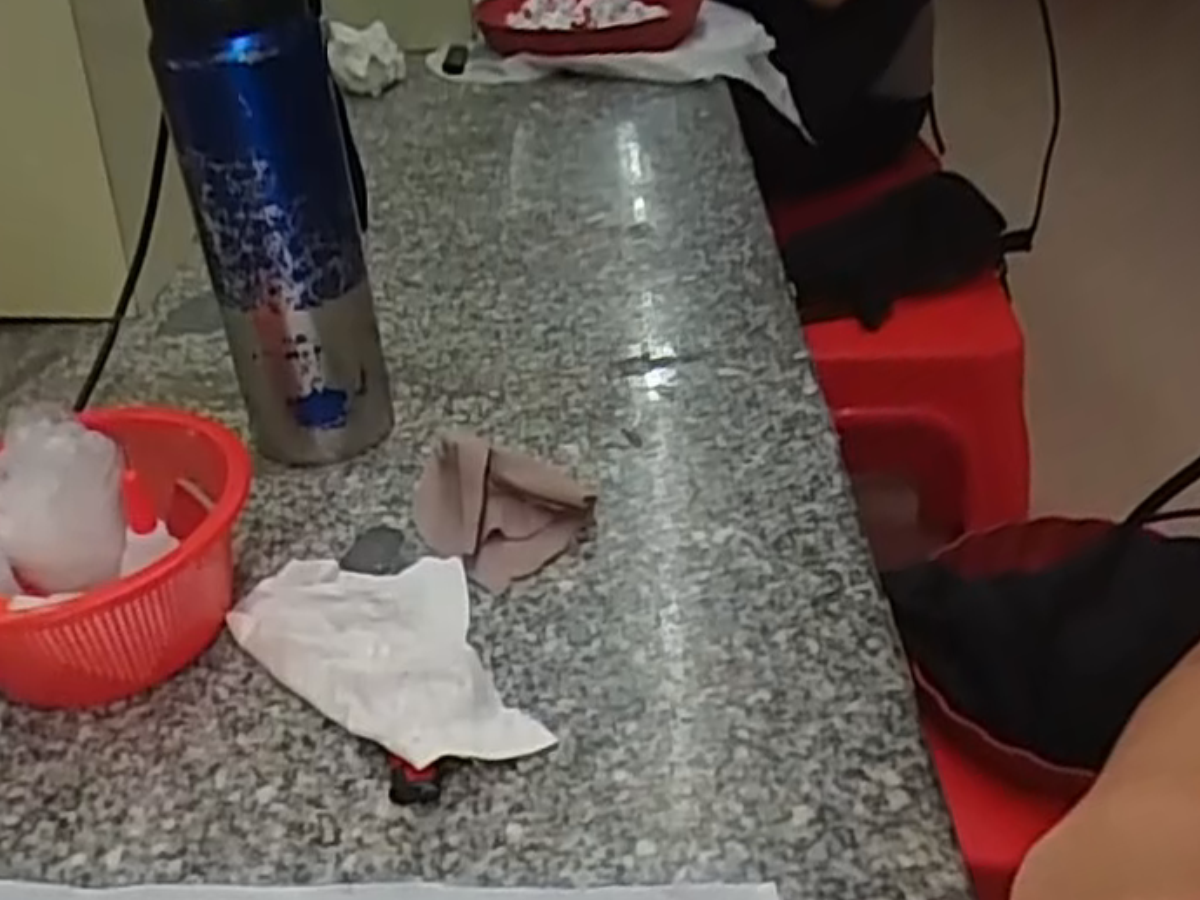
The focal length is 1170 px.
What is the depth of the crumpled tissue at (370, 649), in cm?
50.3
